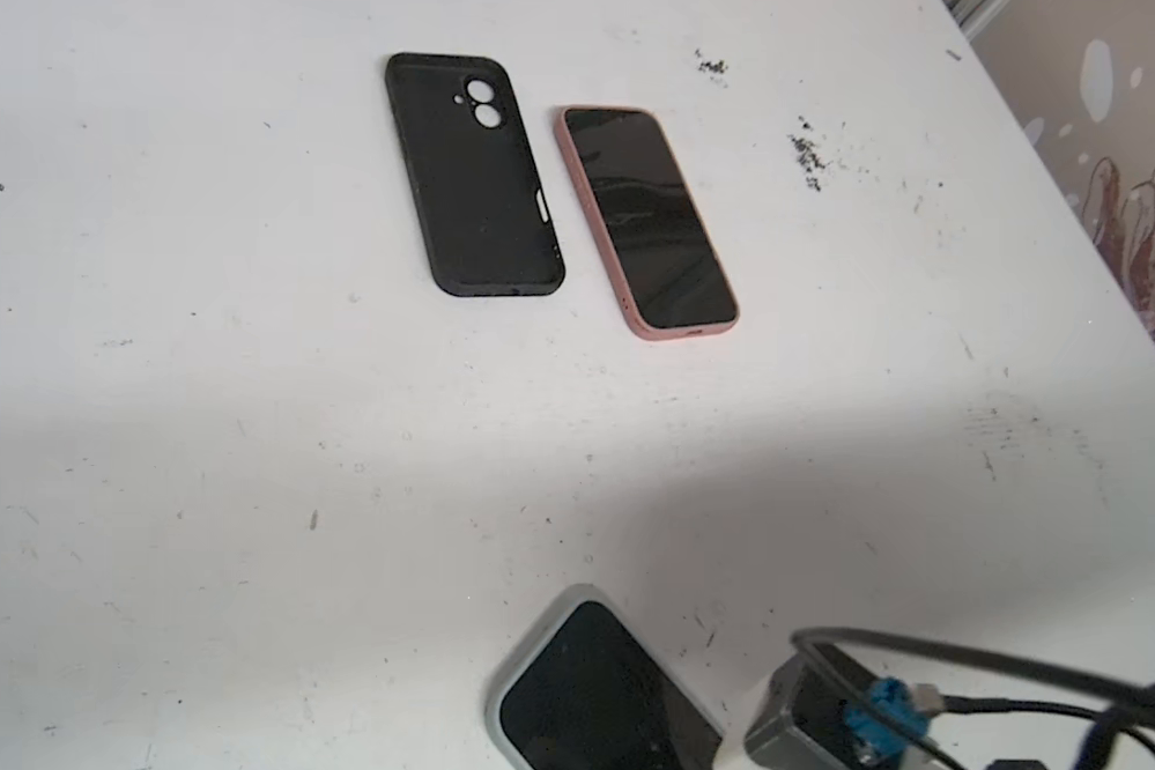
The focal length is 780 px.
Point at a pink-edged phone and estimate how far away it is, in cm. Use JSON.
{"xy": [671, 283], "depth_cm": 43.9}
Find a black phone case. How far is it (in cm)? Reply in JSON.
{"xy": [478, 187], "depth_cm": 42.4}
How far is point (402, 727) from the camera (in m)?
0.298
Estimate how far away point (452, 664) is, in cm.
31.5
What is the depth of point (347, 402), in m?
0.349
